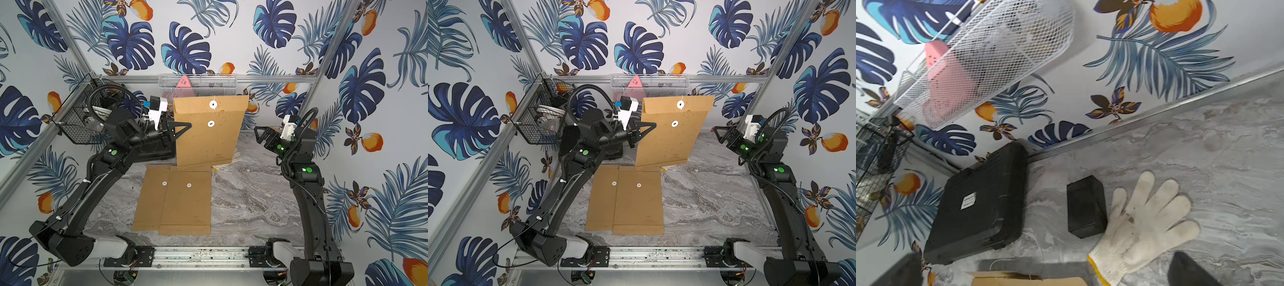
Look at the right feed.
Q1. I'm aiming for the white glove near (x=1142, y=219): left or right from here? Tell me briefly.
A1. For the white glove near (x=1142, y=219), it's right.

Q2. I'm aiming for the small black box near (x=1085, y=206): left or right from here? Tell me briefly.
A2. For the small black box near (x=1085, y=206), it's right.

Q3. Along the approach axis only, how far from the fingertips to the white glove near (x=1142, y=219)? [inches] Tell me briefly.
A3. 11.2 inches ahead.

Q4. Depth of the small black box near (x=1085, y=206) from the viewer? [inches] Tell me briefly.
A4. The small black box near (x=1085, y=206) sits about 20.4 inches away.

